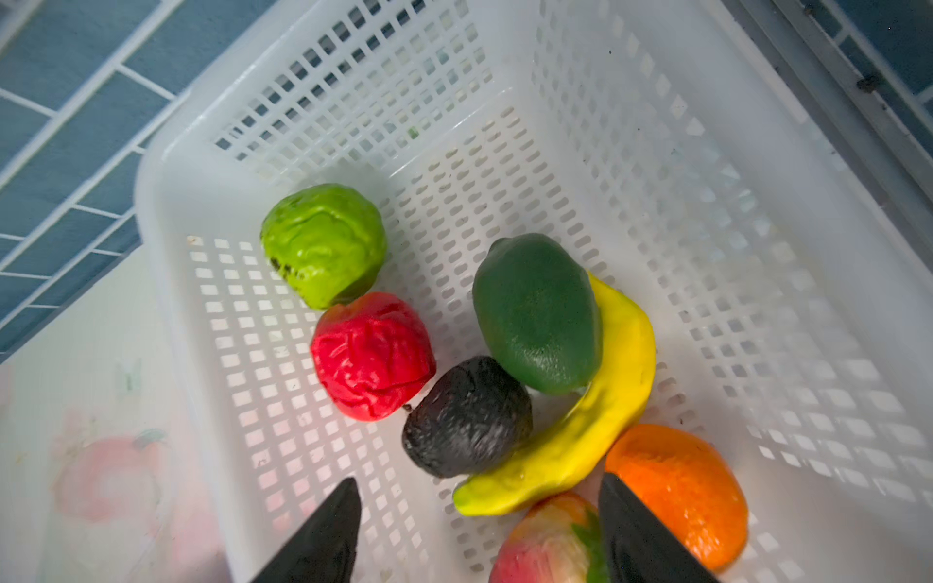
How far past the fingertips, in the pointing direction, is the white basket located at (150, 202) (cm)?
Roughly 12.3 cm
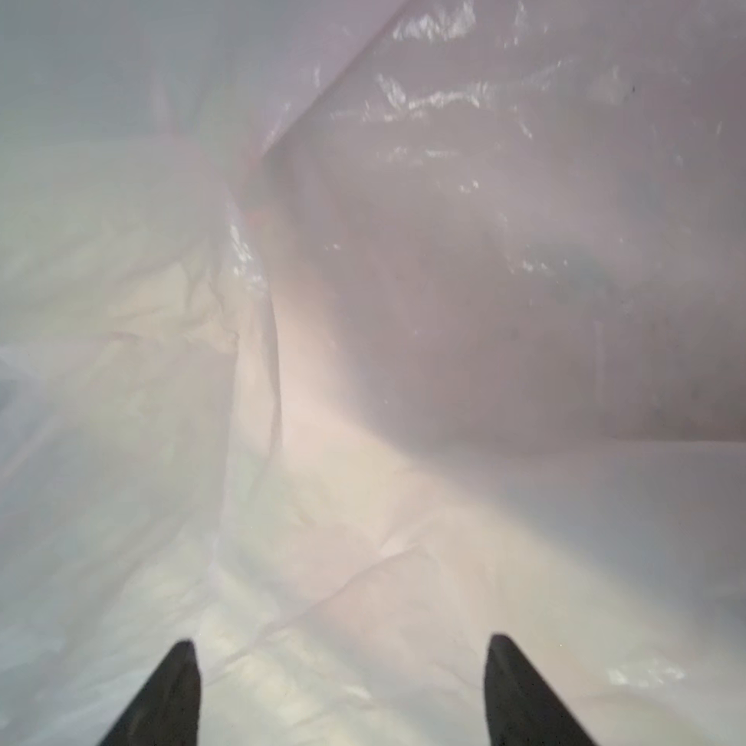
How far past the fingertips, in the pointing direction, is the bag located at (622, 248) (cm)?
Roughly 12.3 cm
